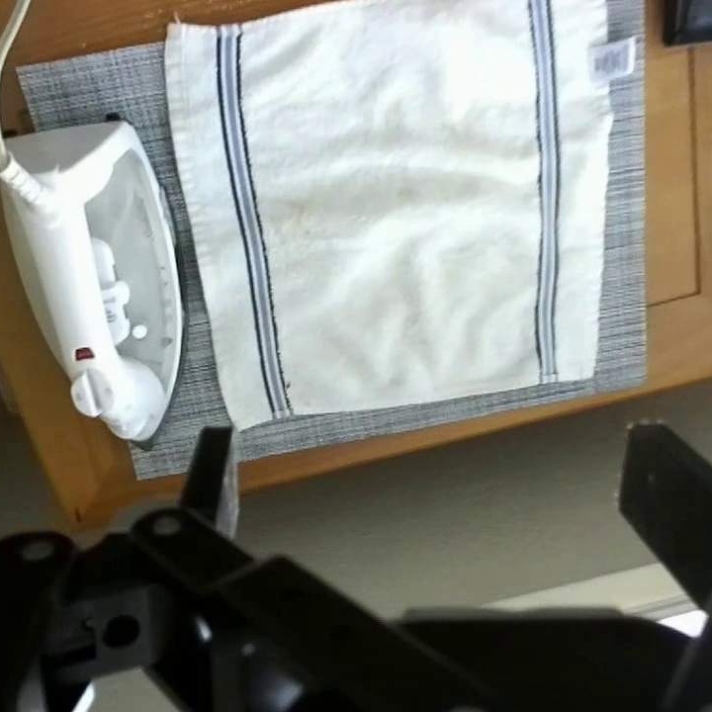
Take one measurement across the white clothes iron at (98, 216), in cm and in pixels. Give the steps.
Actual span ~ 11.0 cm
Edge pixels: (11, 242), (162, 197)
Span in the image = sqrt((162 - 11)**2 + (242 - 197)**2) = 158 px
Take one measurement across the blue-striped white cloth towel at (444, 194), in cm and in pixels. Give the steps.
Actual span ~ 31.8 cm
Edge pixels: (192, 228), (607, 173)
Span in the image = sqrt((607 - 192)**2 + (228 - 173)**2) = 419 px
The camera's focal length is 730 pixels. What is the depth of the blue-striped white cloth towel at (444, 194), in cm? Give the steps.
Depth = focal length * actual span / span in the image = 730 * 31.8 / 419 = 55.4 cm
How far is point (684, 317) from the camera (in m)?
0.61
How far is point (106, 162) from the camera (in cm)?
44.9
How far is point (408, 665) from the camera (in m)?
0.08
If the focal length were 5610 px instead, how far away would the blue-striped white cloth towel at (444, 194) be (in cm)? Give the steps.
Depth = focal length * actual span / span in the image = 5610 * 31.8 / 419 = 425.8 cm
